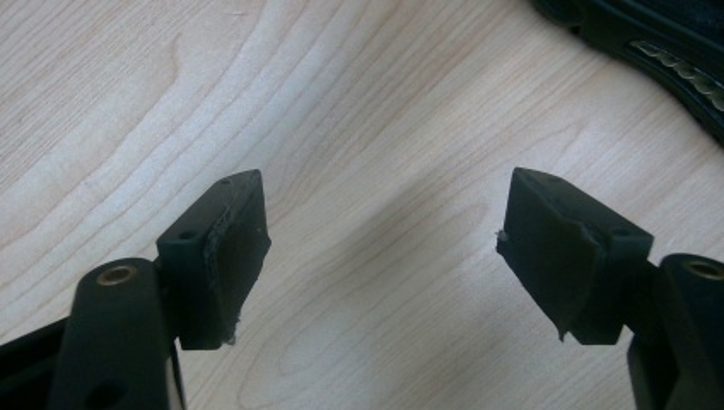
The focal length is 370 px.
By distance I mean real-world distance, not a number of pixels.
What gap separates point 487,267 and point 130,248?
0.472 feet

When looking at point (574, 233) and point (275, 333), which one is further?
point (275, 333)

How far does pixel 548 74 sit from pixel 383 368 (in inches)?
5.22

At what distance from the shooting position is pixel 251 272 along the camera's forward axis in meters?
0.10

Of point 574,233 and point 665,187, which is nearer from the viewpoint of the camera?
point 574,233

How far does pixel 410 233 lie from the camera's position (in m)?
0.15

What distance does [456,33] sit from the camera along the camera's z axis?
14.6 centimetres

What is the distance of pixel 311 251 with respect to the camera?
0.15m

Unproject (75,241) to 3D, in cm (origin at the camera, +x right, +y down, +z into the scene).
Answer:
(-11.8, 1.5, 15.1)

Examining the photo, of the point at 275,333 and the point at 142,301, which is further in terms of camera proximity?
the point at 275,333

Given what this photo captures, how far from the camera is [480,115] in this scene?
5.72 inches

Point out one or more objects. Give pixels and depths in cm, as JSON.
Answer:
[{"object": "sandal", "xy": [658, 52], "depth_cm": 12.8}]

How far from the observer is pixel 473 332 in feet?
0.48

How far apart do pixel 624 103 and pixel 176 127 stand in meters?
0.18

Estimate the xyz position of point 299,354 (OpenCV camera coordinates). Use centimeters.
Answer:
(-2.5, 5.9, 14.8)

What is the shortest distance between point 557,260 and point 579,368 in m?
0.09

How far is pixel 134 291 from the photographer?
0.07 m

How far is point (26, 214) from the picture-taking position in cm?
15.2
